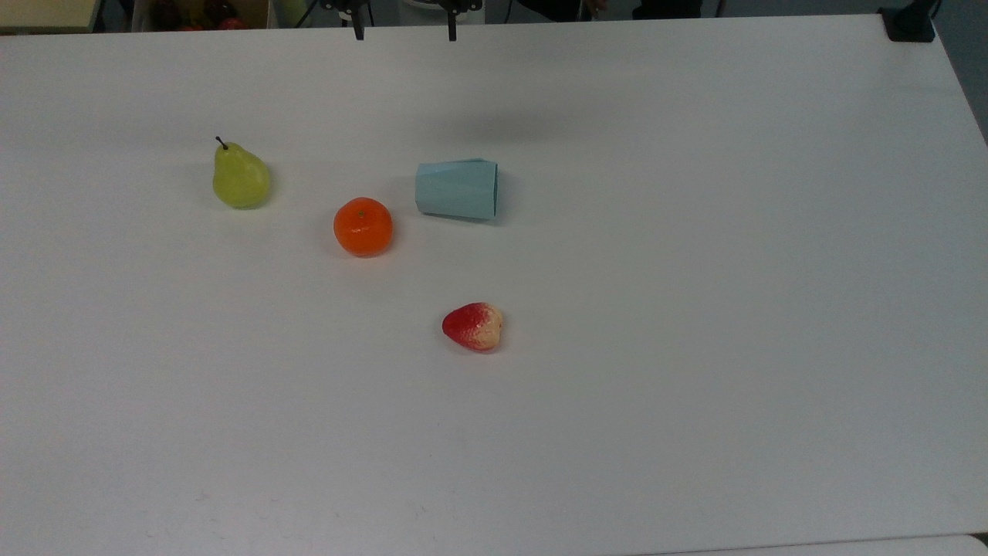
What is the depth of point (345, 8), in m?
0.654
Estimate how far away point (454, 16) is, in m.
0.672
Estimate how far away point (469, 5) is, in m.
0.651
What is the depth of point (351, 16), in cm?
66.5
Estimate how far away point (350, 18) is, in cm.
67.2
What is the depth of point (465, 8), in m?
0.662
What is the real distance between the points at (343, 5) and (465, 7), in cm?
11.7
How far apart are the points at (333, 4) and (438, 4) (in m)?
0.099
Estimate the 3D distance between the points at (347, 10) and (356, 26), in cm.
2.5
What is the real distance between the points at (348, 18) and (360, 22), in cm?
1.9
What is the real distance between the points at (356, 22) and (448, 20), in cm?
9.1
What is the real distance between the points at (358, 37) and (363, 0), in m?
0.058
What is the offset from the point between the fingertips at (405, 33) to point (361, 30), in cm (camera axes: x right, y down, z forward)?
-4.3, 0.1, -1.2
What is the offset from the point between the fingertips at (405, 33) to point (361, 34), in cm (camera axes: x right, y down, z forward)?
-4.3, 0.5, -1.2
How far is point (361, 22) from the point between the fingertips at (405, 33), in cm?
4.5
